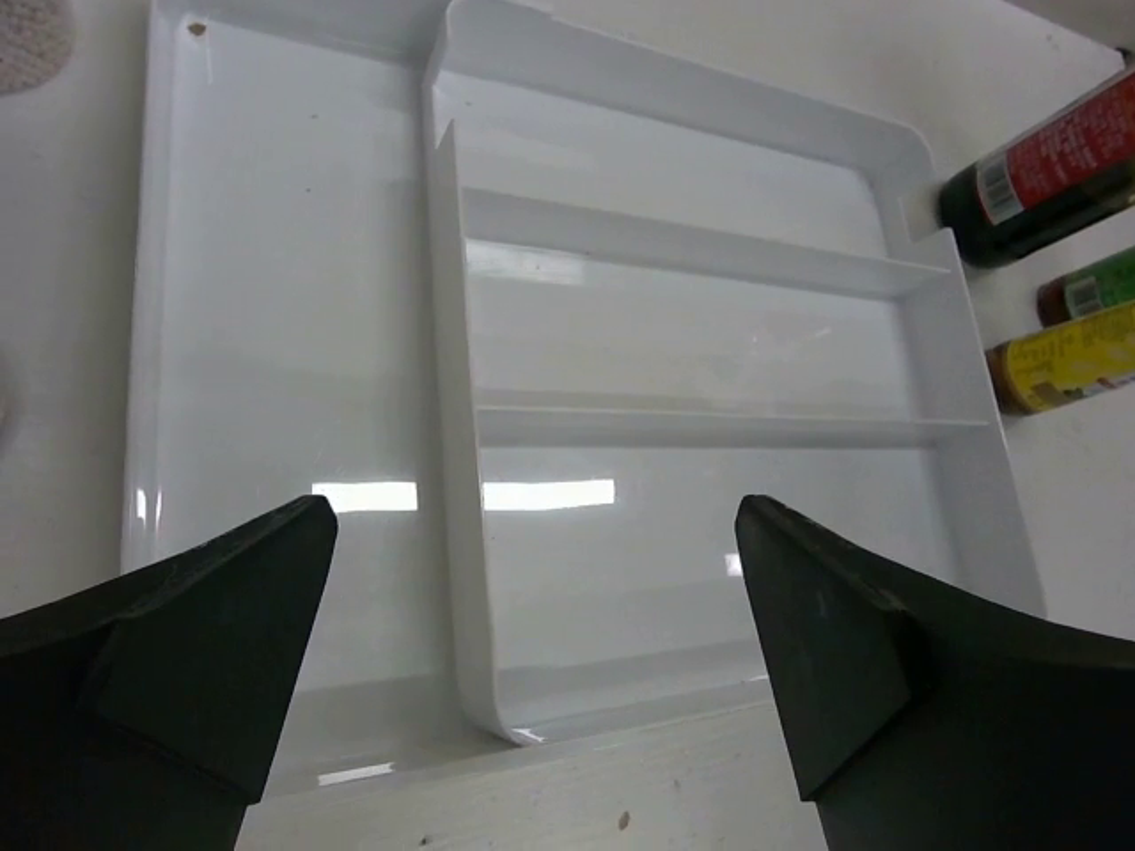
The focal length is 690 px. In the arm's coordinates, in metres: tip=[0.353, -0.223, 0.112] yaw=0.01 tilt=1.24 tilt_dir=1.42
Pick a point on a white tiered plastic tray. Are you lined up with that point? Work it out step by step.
White tiered plastic tray: at (710, 337)
Spot straight below the gripper: (419, 567)
Error right in the picture ≈ 0.123 m
Error up in the picture ≈ 0.109 m
Picture right, in the arm's axes = (cos(yaw), sin(yaw)) = (cos(0.01), sin(0.01)) = (1.000, 0.010)
Picture up, in the arm's axes = (-sin(yaw), cos(yaw)) = (-0.010, 1.000)
Move = error right · picture right + error up · picture up = 0.123 · (1.000, 0.010) + 0.109 · (-0.010, 1.000) = (0.122, 0.110) m
Target = tip + move = (0.353, -0.223) + (0.122, 0.110) = (0.475, -0.113) m
Length of the move = √(0.122² + 0.110²) = 0.164 m
Lined up (within 0.02 m)? 0.164 ≥ 0.02, so no
